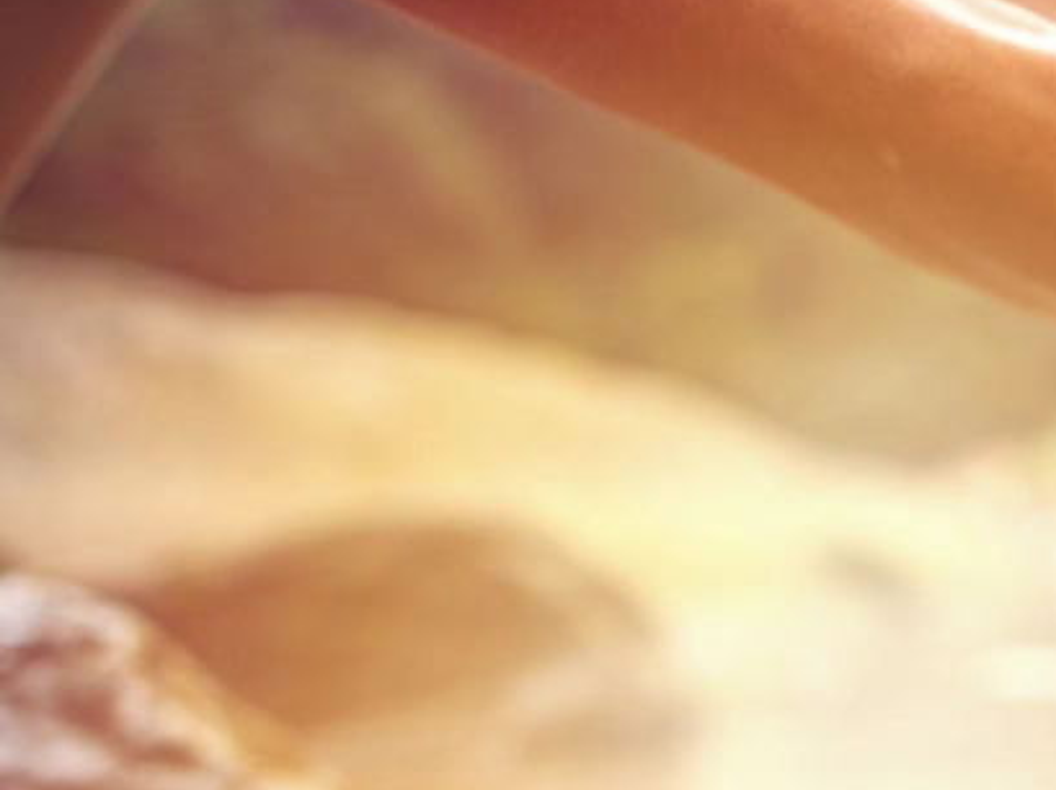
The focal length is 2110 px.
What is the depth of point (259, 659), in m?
1.497
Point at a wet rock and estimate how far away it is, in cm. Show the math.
Position in the image: (427, 631)
Opposite edges: (143, 600), (664, 662)
Apparent span = √((664 - 143)² + (662 - 600)²) = 525 px
Actual span ≈ 38.0 cm
Depth = focal length · actual span / apparent span = 2110 · 38.0 / 525 = 152.7 cm
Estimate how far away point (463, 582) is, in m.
1.561
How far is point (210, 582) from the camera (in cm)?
154.6
